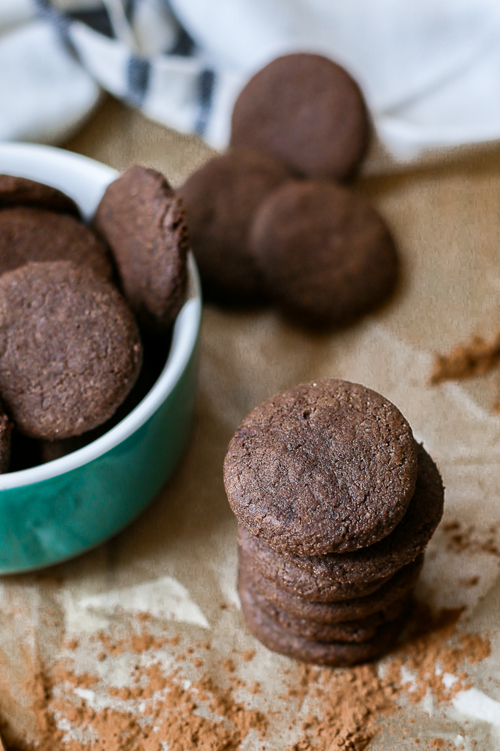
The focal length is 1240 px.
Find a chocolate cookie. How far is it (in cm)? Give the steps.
Pixel: (321, 468)
Edges: (226, 491), (415, 446)
Apparent size = √((415 − 226)² + (491 − 446)²) = 194 px
Real size ≈ 5.0 cm
Distance = focal length × real size / apparent size = 1240 × 5.0 / 194 = 32.0 cm
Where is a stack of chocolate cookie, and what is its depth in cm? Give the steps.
Pixel: (330, 520)
Edges: (330, 379), (330, 663)
Apparent size = 663 − 379 = 284 px
Real size ≈ 7.4 cm
Distance = focal length × real size / apparent size = 1240 × 7.4 / 284 = 32.3 cm
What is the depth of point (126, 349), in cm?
35.1
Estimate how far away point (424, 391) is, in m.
0.426
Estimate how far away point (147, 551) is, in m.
0.391
